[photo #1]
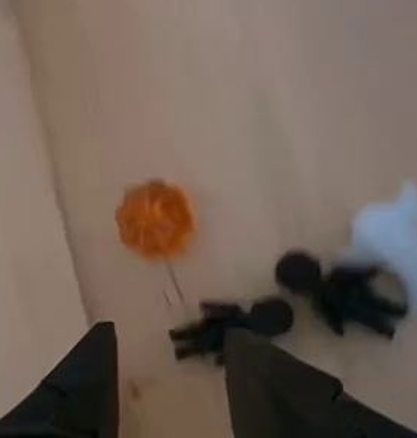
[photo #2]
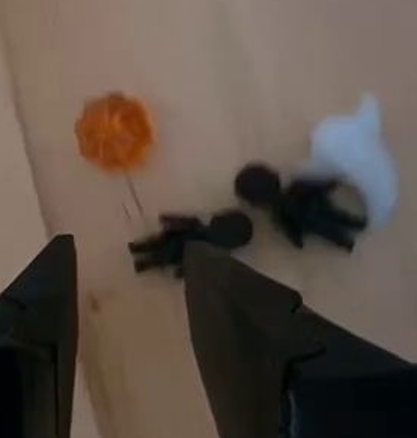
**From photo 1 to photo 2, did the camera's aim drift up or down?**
down

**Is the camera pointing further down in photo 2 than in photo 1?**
yes

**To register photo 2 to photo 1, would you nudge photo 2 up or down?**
down

